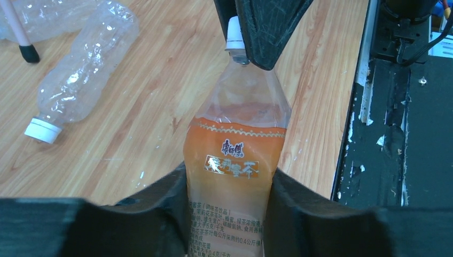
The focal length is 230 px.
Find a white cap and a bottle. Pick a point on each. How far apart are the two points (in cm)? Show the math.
White cap: pixel (41, 130), depth: about 26.5 cm
Bottle: pixel (72, 84), depth: about 27.6 cm
Difference in the image plane: about 6.3 cm
Depth difference = 27.6 - 26.5 = 1.1 cm
Total distance = sqrt(difference in the image plane^2 + depth difference^2) = sqrt(6.3^2 + 1.1^2) = 6.4 cm
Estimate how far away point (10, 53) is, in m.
0.38
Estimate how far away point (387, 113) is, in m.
0.29
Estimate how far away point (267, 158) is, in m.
0.10
